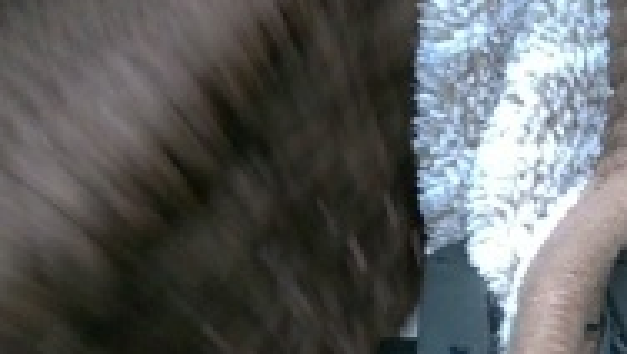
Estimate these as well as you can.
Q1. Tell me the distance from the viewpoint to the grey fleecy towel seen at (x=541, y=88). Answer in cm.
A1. 10.1 cm, roughly.

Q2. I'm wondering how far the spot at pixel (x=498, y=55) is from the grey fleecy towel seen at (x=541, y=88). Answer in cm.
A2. That's roughly 1.0 cm.

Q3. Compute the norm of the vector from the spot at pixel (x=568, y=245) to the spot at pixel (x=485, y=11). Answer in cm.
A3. Somewhere around 3.8 cm.

